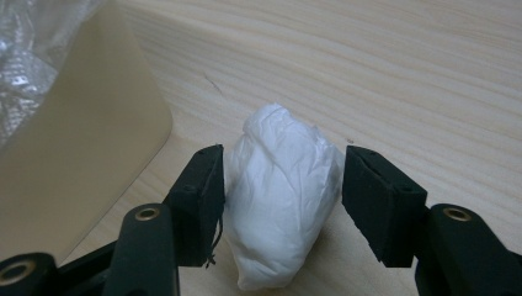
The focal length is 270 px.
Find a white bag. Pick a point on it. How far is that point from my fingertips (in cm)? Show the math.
Where the fingertips would meet: at (281, 168), depth ≈ 11.2 cm
White bag: at (283, 163), depth ≈ 8.8 cm
Forward = object depth - fingertip depth = 8.8 - 11.2 = -2.4 cm
Right of the fingertips ≈ -0.1 cm
Down from the fingertips ≈ -0.3 cm
Straight-line distance = √(forward² + right² + down²) = √((-2.4)² + (-0.1)² + (-0.3)²) = 2.4 cm
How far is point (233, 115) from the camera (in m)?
0.16
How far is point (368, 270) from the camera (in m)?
0.12
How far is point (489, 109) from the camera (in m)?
0.15
